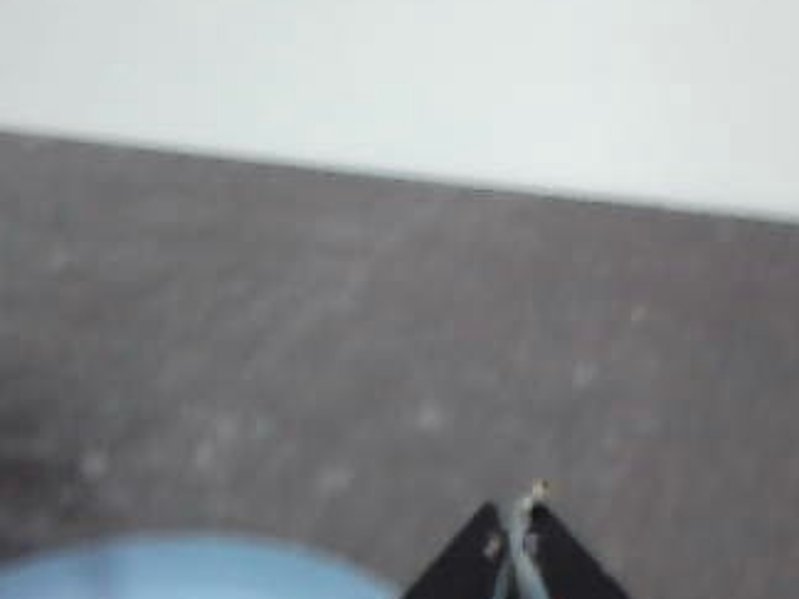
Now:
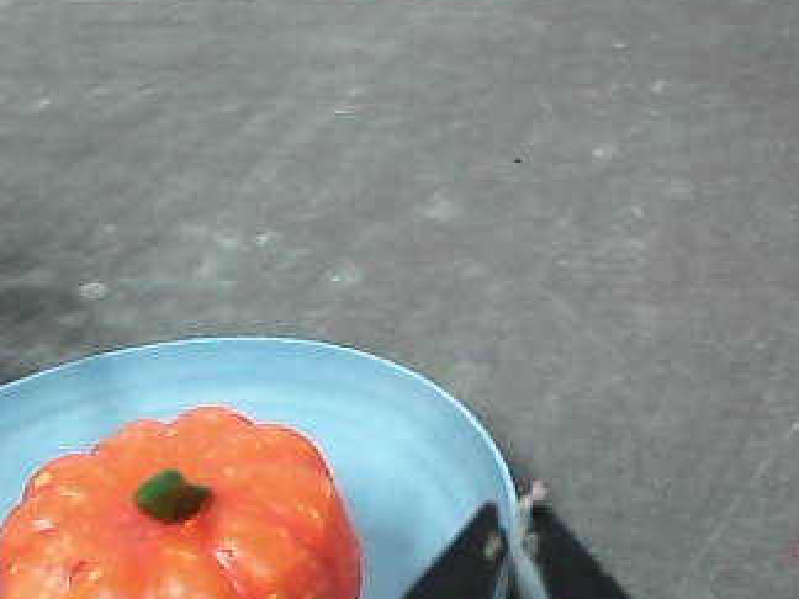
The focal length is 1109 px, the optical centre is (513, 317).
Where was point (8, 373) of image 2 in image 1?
[8, 544]
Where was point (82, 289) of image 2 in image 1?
[84, 464]
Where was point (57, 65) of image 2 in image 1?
[76, 222]
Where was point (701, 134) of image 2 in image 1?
[675, 369]
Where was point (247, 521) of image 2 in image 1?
out of view
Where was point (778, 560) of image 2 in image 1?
out of view
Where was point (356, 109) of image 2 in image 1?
[356, 303]
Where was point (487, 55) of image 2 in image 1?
[482, 262]
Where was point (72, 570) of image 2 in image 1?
out of view
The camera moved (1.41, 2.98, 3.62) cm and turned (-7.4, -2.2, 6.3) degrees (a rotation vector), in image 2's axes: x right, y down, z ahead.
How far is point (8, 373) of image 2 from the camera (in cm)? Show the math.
Same point in image 1: (8, 544)
Lens distortion: small
Without the rotation = (8, 544) rotated by (7.4, 2.2, -6.3) degrees = (87, 445)
Shift in x = 87 − 8 = 79 px
Pixels from centre = 87 − 513 = -426 px
Depth = (focal length × move right − pixels from centre × move ahead) / shift = (1109 × 1.41 − (-426) × 3.62) / 79 = (1563.69 − (-1542.12)) / 79 = 3105.81 / 79 = 39.3 cm
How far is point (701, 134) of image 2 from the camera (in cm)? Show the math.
Same point in image 1: (675, 369)
Lens distortion: small
Without the rotation = (675, 369) rotated by (7.4, 2.2, -6.3) degrees = (716, 205)
Shift in y = 205 − 134 = 71 px
Pixels from centre = 205 − 317 = -112 px
Depth = (focal length × move down − pixels from centre × move ahead) / shift = (1109 × 2.98 − (-112) × 3.62) / 71 = (3304.82 − (-405.44)) / 71 = 3710.26 / 71 = 52.3 cm
